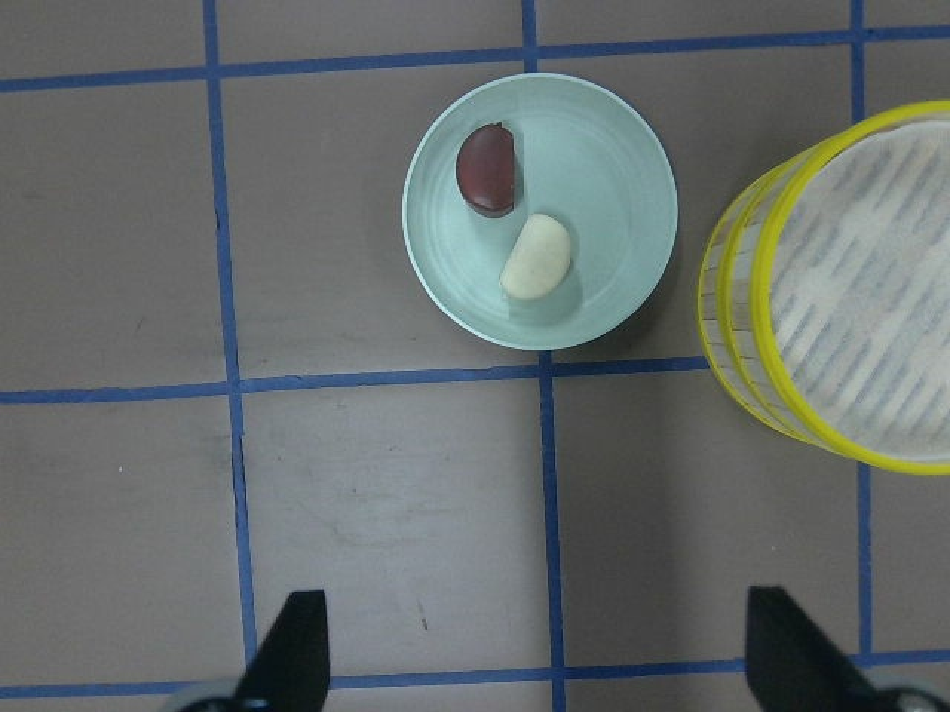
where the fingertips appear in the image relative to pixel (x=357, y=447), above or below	Below.
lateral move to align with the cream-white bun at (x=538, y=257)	1.1in to the right.
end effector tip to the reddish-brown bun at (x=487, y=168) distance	14.5in.
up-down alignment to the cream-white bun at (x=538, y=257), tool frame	3.7in up.
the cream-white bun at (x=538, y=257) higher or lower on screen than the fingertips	Higher.
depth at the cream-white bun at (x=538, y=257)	19.0in.
